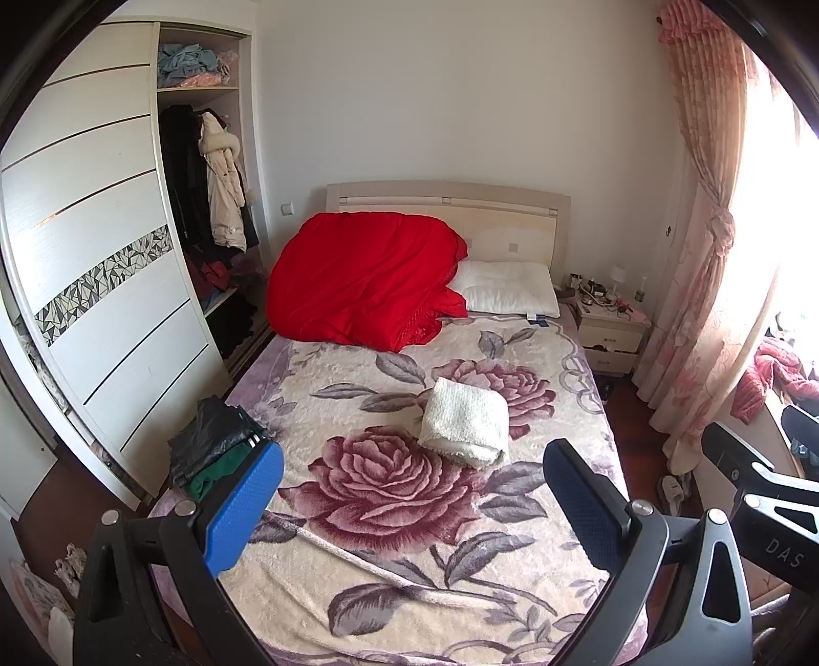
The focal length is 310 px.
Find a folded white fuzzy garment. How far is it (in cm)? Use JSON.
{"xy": [465, 427], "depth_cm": 73.5}
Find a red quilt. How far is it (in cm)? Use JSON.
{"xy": [363, 279], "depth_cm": 124.7}
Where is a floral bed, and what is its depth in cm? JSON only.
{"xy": [358, 589], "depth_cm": 45.0}
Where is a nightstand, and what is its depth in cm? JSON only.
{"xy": [611, 328], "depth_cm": 146.9}
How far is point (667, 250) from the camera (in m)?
1.396
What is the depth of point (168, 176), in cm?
120.1
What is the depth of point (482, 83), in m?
1.152
